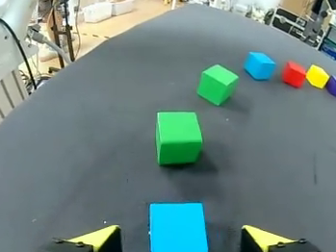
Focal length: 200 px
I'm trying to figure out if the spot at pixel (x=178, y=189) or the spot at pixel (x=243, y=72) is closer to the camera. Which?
spot at pixel (x=178, y=189)
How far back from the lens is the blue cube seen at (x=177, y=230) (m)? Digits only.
0.098
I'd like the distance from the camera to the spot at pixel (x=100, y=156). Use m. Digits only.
0.160
